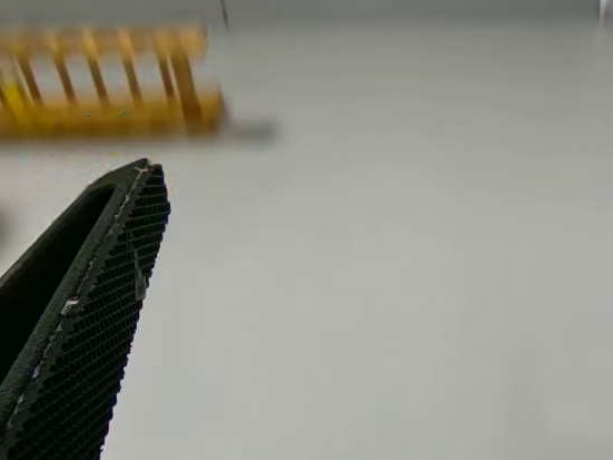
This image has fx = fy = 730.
The distance from the camera to the spot at pixel column 564, row 237 is 49 cm.
The distance from the camera to the spot at pixel column 204, row 274 is 49 cm.
The distance from the camera to the spot at pixel column 438, row 89 is 65 cm.
